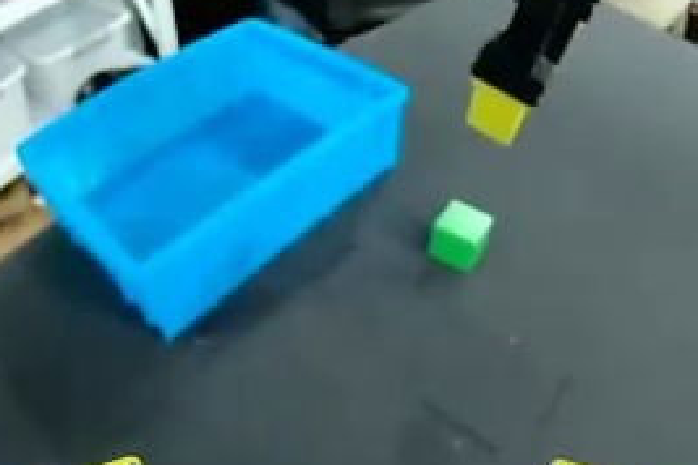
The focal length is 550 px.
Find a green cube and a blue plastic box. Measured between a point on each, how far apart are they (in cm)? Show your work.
Green cube: at (458, 241), depth ≈ 34.3 cm
Blue plastic box: at (207, 160), depth ≈ 41.6 cm
Offset across the image ≈ 19.1 cm
Depth offset = 41.6 − 34.3 = 7.3 cm
Straight-line distance = √(offset across the image² + depth offset²) = √(19.1² + 7.3²) = 20.4 cm
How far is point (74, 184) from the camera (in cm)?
37.4
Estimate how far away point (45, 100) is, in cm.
129.9
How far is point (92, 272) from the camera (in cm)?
34.8
